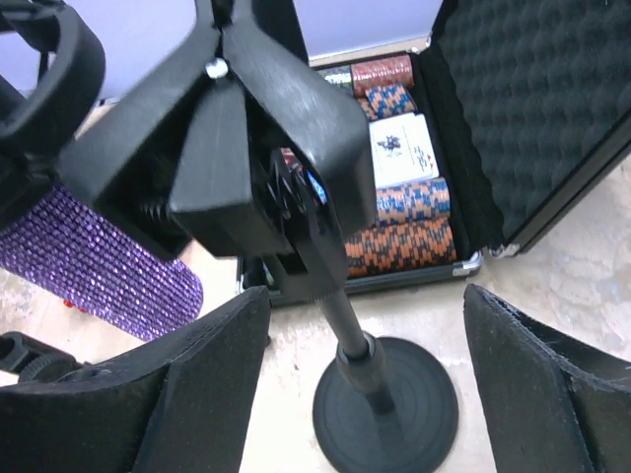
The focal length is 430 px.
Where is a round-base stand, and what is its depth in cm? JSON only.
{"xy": [395, 442], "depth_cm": 30.0}
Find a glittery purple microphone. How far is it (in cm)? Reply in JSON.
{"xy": [62, 246], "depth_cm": 12.9}
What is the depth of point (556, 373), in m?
0.082
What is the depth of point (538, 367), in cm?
9.0
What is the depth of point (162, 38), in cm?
57.2
